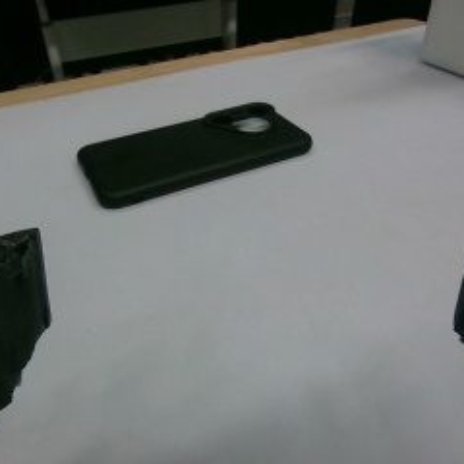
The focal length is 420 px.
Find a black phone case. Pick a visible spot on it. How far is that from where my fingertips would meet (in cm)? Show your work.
Where the fingertips would meet: at (248, 260), depth ≈ 11.4 cm
Black phone case: at (145, 165), depth ≈ 28.9 cm
Ahead = object depth - fingertip depth = 28.9 - 11.4 = 17.5 cm
Right of the fingertips ≈ -5.5 cm
Down from the fingertips ≈ -5.4 cm
Total distance = sqrt(ahead^2 + right^2 + down^2) = sqrt(17.5^2 + (-5.5)^2 + (-5.4)^2) = 19.1 cm
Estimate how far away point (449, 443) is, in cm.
15.5
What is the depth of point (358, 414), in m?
0.164
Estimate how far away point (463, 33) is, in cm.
40.7
